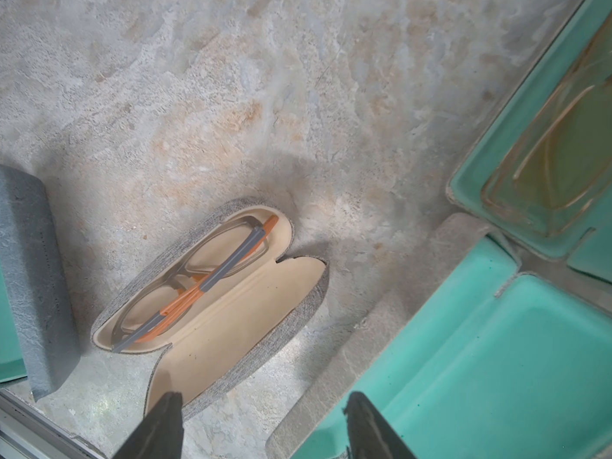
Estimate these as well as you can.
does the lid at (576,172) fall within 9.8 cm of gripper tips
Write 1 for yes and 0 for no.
0

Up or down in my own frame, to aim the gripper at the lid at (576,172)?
up

